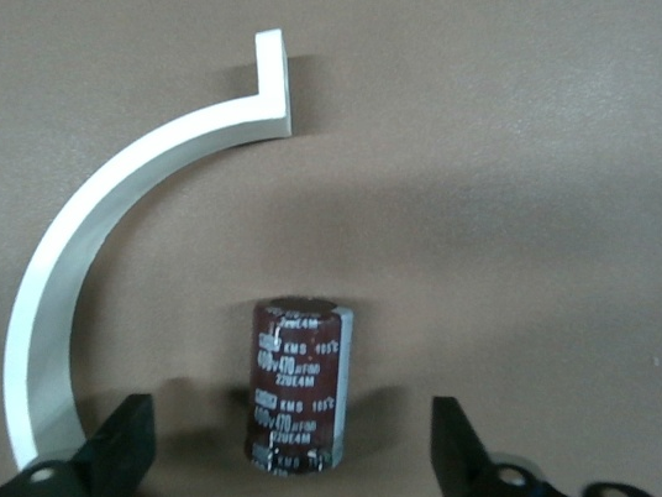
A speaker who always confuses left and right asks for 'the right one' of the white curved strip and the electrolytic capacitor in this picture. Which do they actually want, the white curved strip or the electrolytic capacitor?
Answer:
the white curved strip
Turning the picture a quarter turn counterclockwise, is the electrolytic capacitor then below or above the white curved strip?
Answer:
above
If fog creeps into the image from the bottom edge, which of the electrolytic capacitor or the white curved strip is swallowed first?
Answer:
the electrolytic capacitor
